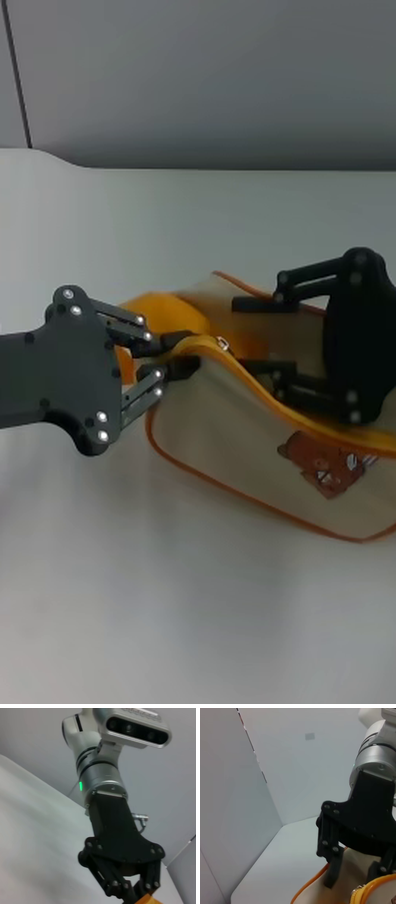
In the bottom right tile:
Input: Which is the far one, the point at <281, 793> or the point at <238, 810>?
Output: The point at <281, 793>.
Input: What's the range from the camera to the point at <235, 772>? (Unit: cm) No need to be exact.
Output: 71 centimetres.
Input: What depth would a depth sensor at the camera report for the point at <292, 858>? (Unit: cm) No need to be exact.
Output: 61 centimetres.
